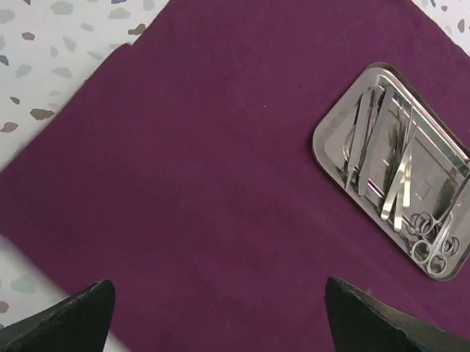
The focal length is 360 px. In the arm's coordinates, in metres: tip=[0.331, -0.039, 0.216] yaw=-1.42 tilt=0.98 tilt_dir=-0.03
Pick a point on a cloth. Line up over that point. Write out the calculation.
Cloth: at (175, 185)
Where the gripper would land: (171, 274)
Offset right in the picture ≈ 0.001 m
Offset up in the picture ≈ 0.086 m
Picture right, in the arm's axes = (cos(yaw), sin(yaw)) = (cos(-1.42), sin(-1.42)) = (0.150, -0.989)
Picture up, in the arm's axes = (-sin(yaw), cos(yaw)) = (0.989, 0.150)
Move = offset right * picture right + offset up * picture up = 0.001 * (0.150, -0.989) + 0.086 * (0.989, 0.150) = (0.085, 0.012) m
Target = tip + move = (0.331, -0.039) + (0.085, 0.012) = (0.416, -0.027) m
Length of the move = sqrt(0.085^2 + 0.012^2) = 0.086 m
Lined up to begin with (within 0.02 m)? 0.086 >= 0.02, so no
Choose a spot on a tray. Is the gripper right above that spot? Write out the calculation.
Tray: at (442, 163)
Where the gripper would land: (171, 274)
Offset right in the picture ≈ 0.328 m
Offset up in the picture ≈ 0.135 m
Picture right, in the arm's axes = (cos(yaw), sin(yaw)) = (cos(-1.42), sin(-1.42)) = (0.150, -0.989)
Picture up, in the arm's axes = (-sin(yaw), cos(yaw)) = (0.989, 0.150)
Move = offset right * picture right + offset up * picture up = 0.328 * (0.150, -0.989) + 0.135 * (0.989, 0.150) = (0.183, -0.304) m
Target = tip + move = (0.331, -0.039) + (0.183, -0.304) = (0.514, -0.343) m
Length of the move = sqrt(0.183^2 + (-0.304)^2) = 0.355 m
Lined up (within 0.02 m)? 0.355 >= 0.02, so no
